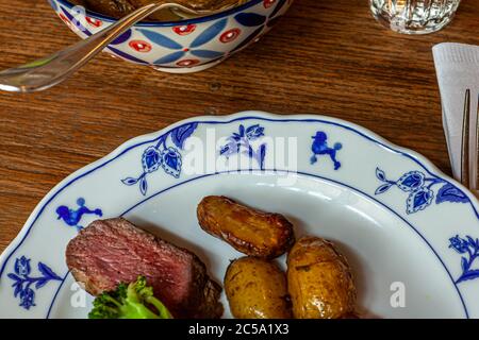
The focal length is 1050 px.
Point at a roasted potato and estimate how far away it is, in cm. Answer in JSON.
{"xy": [246, 227], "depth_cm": 53.8}
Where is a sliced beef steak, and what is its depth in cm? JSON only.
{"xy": [147, 259], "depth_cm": 54.1}
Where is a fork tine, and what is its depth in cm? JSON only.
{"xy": [465, 141], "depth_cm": 57.8}
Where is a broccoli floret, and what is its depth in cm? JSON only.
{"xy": [129, 303], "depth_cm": 50.1}
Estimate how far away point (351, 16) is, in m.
0.674
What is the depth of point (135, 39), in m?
0.579
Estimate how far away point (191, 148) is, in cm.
58.4
